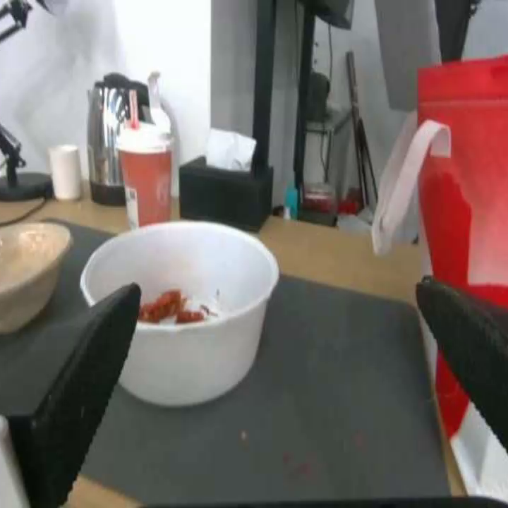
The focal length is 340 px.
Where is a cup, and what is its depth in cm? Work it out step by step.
Position in the image: (64, 156)
Edge pixels: (51, 174), (80, 171)
Size in pixels = √((80 - 51)² + (174 - 171)²) = 29 px
Actual size ≈ 7.0 cm
Distance from the camera = focal length × actual size / size in pixels = 340 × 7.0 / 29 = 82.1 cm
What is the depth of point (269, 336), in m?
0.488
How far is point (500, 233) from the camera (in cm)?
27.4
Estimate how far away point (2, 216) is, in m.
0.783
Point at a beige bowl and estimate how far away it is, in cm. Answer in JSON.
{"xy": [22, 251], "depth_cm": 54.1}
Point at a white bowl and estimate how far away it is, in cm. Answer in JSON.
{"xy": [179, 364], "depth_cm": 34.8}
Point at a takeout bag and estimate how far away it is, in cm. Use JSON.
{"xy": [492, 145], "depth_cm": 27.3}
